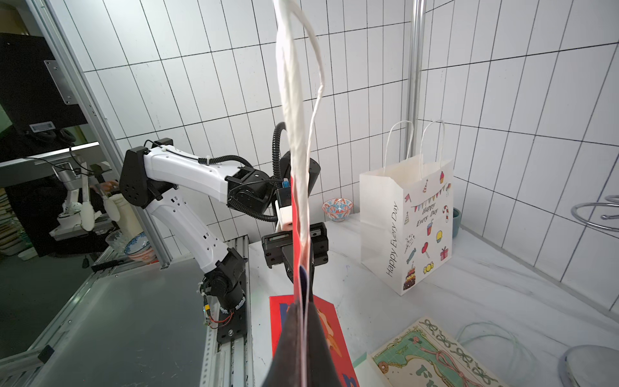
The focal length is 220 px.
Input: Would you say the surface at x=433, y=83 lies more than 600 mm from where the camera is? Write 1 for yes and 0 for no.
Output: 1
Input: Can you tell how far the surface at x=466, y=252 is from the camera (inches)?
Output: 24.1 in
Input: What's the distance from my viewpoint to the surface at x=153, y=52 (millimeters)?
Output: 574 mm
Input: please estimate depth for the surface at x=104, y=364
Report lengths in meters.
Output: 0.496 m
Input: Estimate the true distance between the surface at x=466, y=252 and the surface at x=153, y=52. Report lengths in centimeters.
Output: 99.9 cm
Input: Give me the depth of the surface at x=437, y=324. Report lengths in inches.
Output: 17.9 in
